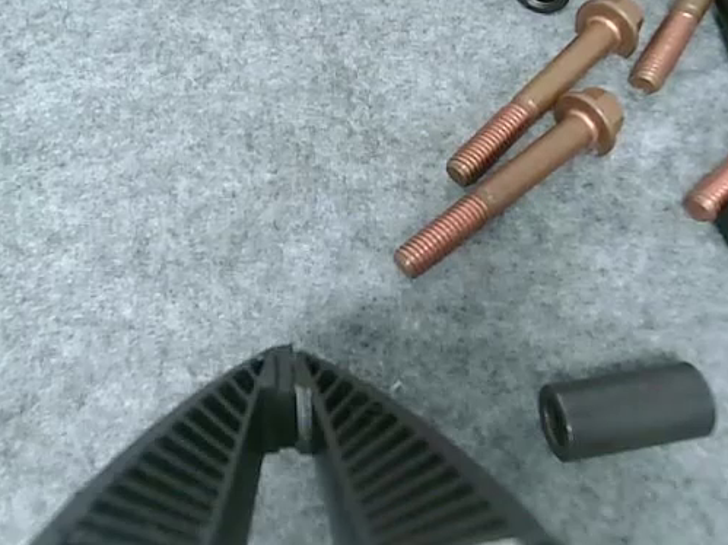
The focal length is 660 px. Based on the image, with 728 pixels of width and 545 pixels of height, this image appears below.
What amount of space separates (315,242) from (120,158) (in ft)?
0.217

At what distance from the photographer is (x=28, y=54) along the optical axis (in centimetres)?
20.9

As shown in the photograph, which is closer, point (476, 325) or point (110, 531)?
point (110, 531)

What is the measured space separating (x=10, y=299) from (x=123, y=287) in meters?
0.031

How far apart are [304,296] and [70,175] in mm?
81

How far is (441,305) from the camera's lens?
0.177 m

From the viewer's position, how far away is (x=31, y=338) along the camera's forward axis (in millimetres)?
173

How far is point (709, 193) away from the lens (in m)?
0.181

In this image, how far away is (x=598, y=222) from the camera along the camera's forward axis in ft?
0.610

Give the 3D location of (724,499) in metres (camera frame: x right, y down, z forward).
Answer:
(0.084, 0.053, 0.159)

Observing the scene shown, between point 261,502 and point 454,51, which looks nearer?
point 261,502

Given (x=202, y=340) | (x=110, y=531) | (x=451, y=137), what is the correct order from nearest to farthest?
(x=110, y=531) < (x=202, y=340) < (x=451, y=137)

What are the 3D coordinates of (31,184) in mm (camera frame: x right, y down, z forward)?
(-98, -26, 191)

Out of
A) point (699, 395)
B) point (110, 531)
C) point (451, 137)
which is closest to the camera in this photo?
point (110, 531)

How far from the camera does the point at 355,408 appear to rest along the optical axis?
0.113 m

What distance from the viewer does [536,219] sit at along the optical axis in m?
0.186

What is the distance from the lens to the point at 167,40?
211 mm

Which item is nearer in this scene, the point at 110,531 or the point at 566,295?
the point at 110,531

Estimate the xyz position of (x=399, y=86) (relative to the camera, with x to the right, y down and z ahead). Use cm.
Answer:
(1.1, -5.8, 20.4)

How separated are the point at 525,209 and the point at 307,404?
0.326ft

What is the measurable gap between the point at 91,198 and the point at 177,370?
2.35 inches

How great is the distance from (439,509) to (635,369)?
0.296 feet

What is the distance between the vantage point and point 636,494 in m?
0.159
